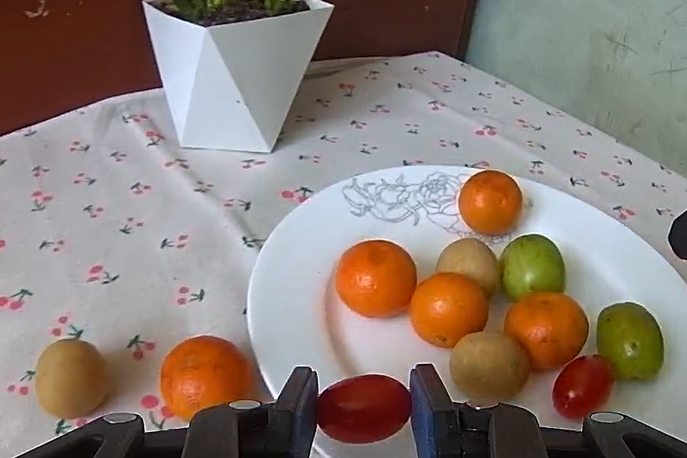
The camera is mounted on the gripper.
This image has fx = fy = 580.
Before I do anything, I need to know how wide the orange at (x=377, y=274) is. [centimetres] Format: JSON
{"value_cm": 3.1}
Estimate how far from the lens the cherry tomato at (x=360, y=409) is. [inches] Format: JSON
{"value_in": 5.2}
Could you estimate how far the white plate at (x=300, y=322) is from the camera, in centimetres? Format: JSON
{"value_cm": 21.1}
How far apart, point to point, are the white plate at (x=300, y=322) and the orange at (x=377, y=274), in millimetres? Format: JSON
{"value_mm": 34}
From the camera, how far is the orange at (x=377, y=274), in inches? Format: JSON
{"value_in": 8.4}
